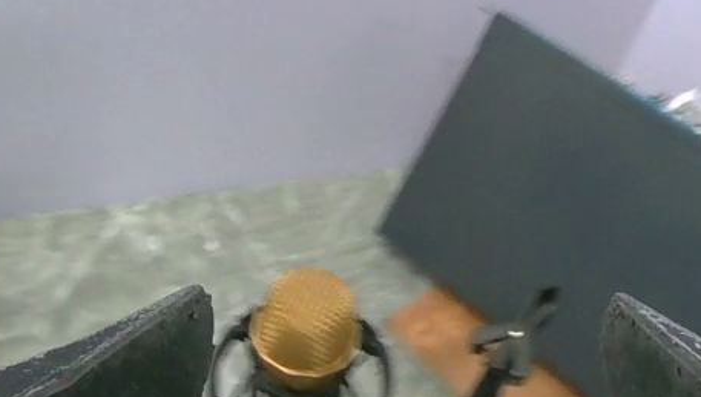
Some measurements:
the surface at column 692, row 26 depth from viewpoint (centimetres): 86.8
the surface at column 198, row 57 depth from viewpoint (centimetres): 71.4
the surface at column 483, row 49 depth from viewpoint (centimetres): 69.1
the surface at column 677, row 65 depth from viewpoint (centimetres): 89.7
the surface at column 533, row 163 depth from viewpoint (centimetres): 67.4
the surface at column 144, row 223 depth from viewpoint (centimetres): 77.4
